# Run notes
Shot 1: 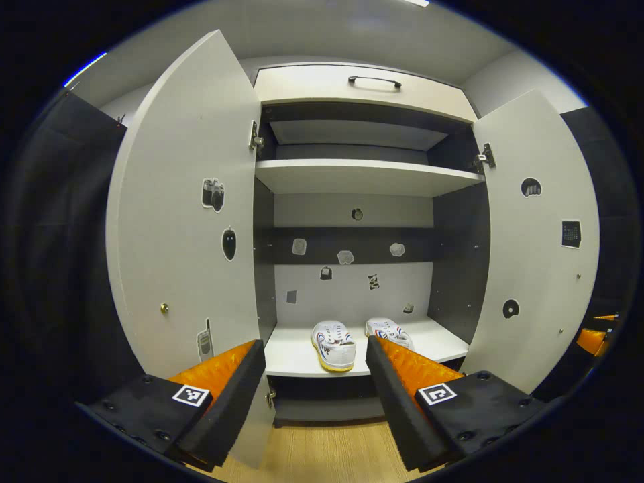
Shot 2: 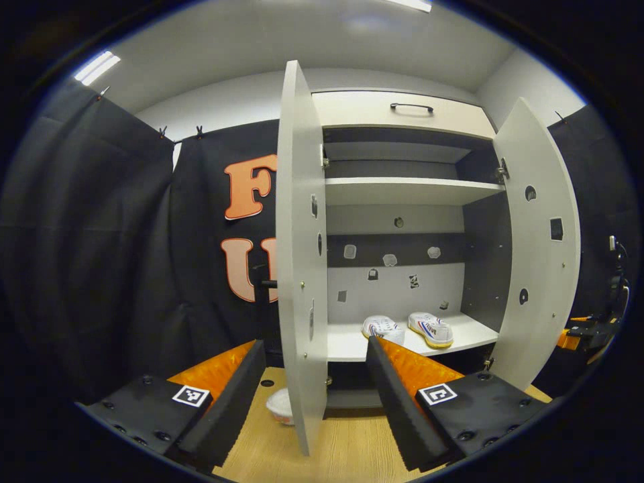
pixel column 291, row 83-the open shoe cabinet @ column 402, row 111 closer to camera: pixel column 291, row 83
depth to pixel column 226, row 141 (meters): 0.99
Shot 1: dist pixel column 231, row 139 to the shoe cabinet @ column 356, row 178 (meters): 0.32
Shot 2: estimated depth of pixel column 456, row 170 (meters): 0.69
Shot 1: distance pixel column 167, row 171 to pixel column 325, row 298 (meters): 0.61
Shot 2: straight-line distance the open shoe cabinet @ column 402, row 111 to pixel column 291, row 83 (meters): 0.39
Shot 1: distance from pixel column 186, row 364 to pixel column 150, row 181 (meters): 0.17
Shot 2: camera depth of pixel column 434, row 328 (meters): 0.47
